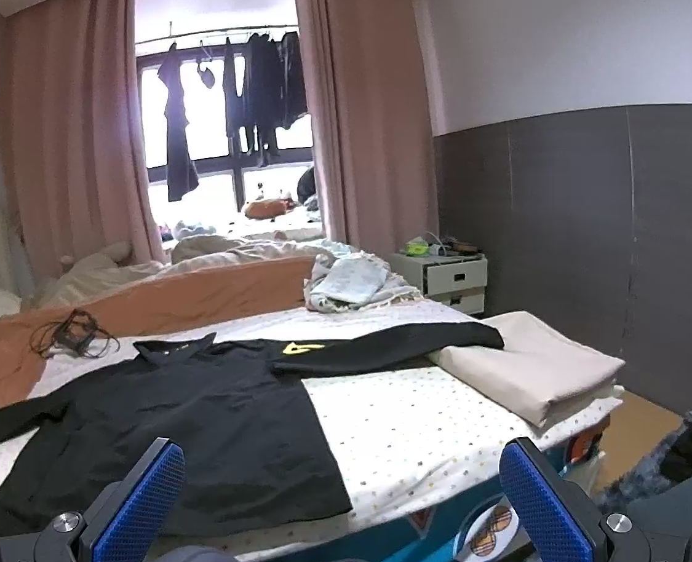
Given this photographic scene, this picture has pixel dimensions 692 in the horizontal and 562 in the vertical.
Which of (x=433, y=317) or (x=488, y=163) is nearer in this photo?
(x=433, y=317)

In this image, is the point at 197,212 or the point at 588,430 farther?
the point at 197,212

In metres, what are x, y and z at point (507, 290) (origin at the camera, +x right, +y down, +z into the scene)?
(0.855, 0.032, 1.896)

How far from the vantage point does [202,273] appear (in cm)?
125.5

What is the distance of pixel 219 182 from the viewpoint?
2.767 metres

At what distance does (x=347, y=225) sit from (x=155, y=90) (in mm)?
1762

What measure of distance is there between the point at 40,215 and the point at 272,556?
82.11 inches

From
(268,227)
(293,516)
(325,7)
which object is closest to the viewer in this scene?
(293,516)

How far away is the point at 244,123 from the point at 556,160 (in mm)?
1905

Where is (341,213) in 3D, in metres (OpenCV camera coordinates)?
(-0.023, -0.370, 2.070)

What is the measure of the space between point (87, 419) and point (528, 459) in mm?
776

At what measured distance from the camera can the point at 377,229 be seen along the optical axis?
2.171 metres

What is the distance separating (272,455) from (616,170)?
1.534m

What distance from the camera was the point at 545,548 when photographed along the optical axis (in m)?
0.074

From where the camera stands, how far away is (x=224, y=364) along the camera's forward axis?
2.726ft

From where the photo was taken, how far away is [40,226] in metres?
1.564

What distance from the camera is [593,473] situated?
640 millimetres

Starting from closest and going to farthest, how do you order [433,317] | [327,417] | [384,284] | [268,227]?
[327,417]
[433,317]
[384,284]
[268,227]

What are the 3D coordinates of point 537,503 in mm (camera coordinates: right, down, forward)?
(55, 60, 83)

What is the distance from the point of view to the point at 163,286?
3.925 feet

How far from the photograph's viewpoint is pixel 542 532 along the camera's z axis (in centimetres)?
7.7

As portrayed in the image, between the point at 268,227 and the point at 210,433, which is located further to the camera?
the point at 268,227

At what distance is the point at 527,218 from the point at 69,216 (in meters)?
2.342
